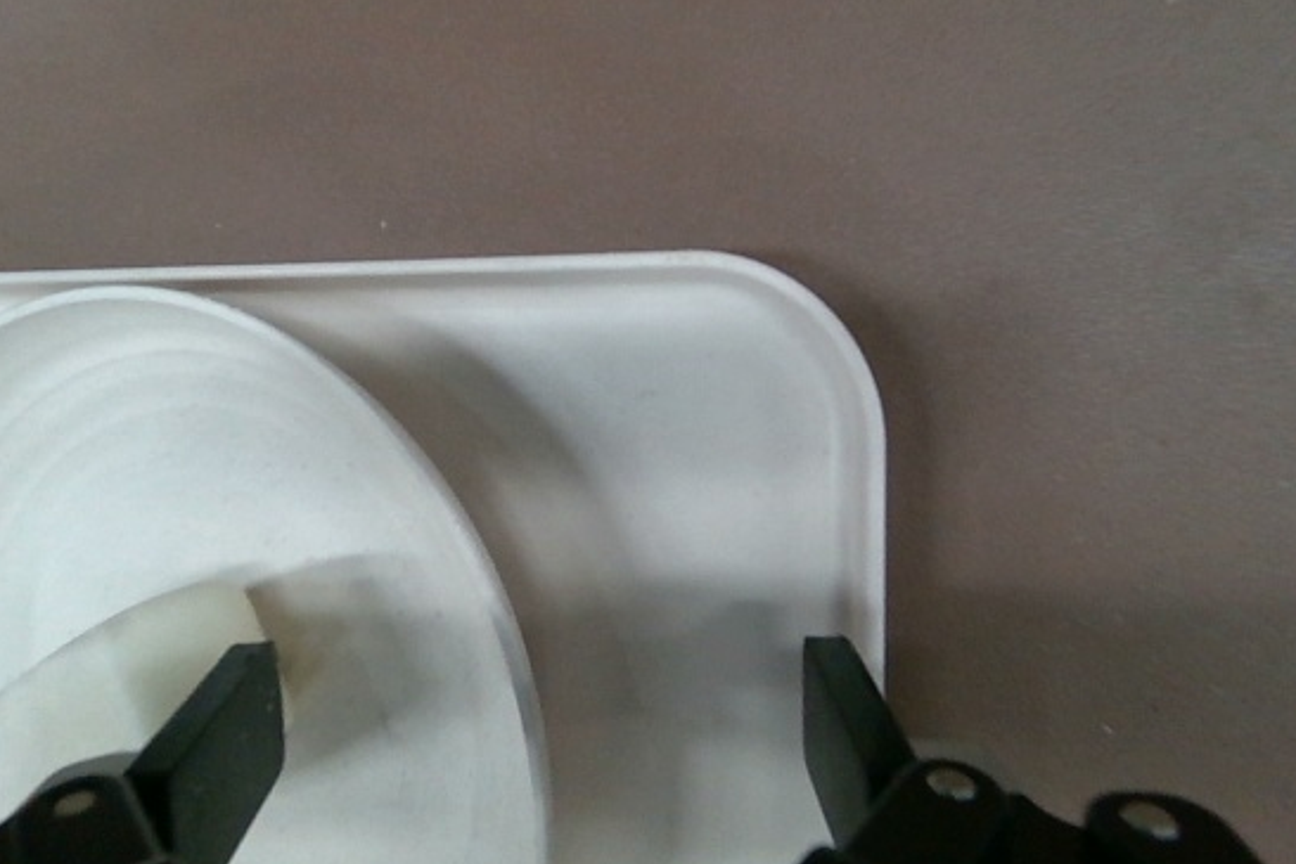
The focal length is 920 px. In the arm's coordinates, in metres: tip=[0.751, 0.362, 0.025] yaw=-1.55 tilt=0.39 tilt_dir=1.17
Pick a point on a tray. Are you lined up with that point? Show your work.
Tray: at (652, 427)
Going straight down, the gripper lands at: (579, 631)
Gap right in the picture ~ 0.016 m
Gap up in the picture ~ 0.041 m
Picture right, in the arm's axes = (cos(yaw), sin(yaw)) = (cos(-1.55), sin(-1.55)) = (0.021, -1.000)
Picture up, in the arm's axes = (-sin(yaw), cos(yaw)) = (1.000, 0.021)
Move = gap right * picture right + gap up * picture up = 0.016 * (0.021, -1.000) + 0.041 * (1.000, 0.021) = (0.041, -0.015) m
Target = tip + move = (0.751, 0.362) + (0.041, -0.015) = (0.792, 0.347) m
Length of the move = sqrt(0.041**2 + (-0.015)**2) = 0.044 m
Lined up (within 0.02 m)? 0.044 >= 0.02, so no
